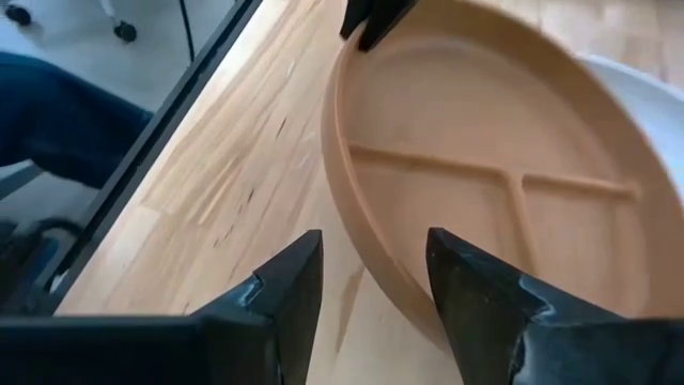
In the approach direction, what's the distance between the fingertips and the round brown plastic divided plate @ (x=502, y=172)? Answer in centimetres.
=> 5.5 cm
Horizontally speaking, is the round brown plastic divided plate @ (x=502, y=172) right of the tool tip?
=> yes
